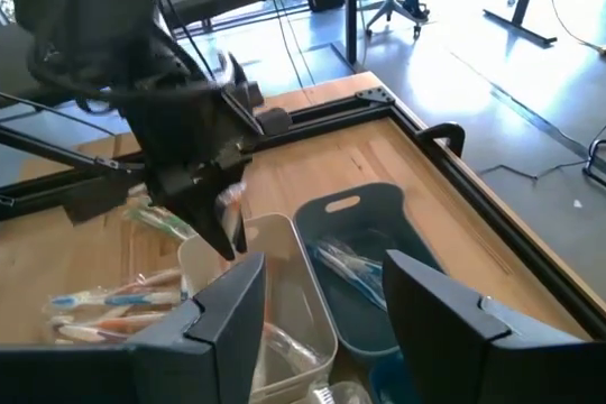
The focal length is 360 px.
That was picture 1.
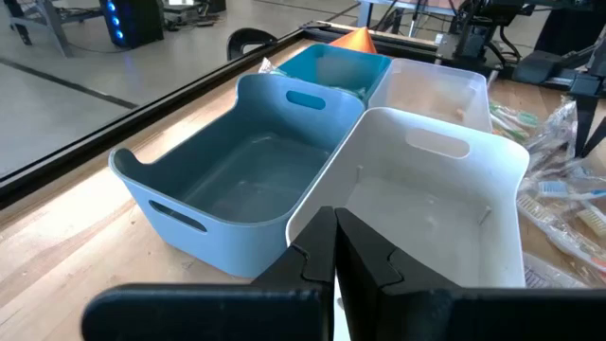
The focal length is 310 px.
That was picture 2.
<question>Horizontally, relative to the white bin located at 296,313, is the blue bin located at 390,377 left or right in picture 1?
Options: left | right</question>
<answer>right</answer>
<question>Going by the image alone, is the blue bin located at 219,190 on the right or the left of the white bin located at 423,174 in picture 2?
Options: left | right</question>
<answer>left</answer>
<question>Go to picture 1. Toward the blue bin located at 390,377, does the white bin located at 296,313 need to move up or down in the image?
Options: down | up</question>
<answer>down</answer>
